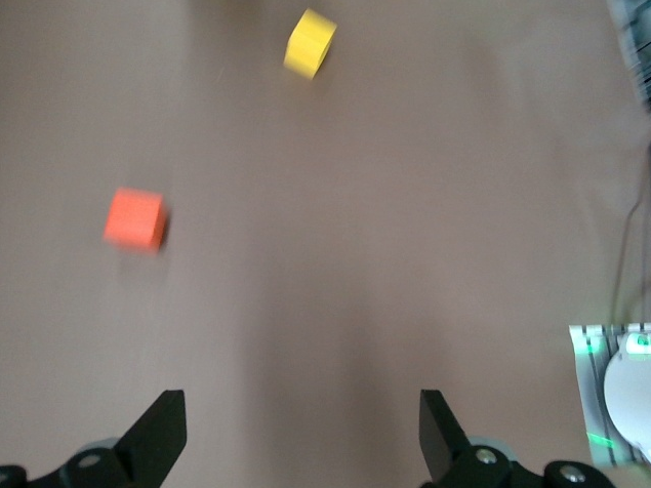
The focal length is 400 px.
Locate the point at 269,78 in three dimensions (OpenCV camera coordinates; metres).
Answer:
(-0.082, -0.240, 0.578)

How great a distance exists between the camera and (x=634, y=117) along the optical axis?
0.745 m

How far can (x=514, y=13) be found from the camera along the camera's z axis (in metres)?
0.733

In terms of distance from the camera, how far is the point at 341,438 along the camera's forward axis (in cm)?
47.9

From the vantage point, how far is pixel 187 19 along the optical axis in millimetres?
570

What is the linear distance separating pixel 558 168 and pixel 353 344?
469 mm

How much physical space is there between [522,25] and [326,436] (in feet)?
2.553

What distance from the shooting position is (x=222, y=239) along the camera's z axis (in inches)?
19.88

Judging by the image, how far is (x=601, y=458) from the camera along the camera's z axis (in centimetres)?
55.5

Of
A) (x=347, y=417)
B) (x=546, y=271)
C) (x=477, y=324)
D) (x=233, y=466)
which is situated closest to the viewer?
(x=233, y=466)

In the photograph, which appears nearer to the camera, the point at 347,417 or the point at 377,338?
the point at 347,417

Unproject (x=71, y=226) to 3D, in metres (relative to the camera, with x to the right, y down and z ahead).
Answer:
(-0.299, -0.021, 0.466)

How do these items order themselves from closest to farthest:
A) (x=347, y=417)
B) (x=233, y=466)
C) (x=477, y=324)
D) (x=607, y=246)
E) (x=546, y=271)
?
(x=233, y=466) < (x=347, y=417) < (x=477, y=324) < (x=546, y=271) < (x=607, y=246)

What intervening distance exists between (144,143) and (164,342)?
254mm

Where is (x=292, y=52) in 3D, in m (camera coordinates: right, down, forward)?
(-0.047, -0.277, 0.577)

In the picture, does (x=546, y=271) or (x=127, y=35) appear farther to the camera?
(x=546, y=271)

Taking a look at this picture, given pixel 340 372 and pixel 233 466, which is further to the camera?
pixel 340 372

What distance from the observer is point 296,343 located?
1.623 ft

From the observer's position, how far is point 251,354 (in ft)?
1.573

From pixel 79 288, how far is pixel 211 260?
14.9cm

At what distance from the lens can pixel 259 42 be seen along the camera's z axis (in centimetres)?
58.9

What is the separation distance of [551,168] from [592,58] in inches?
11.00

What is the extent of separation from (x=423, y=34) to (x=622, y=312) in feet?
1.837
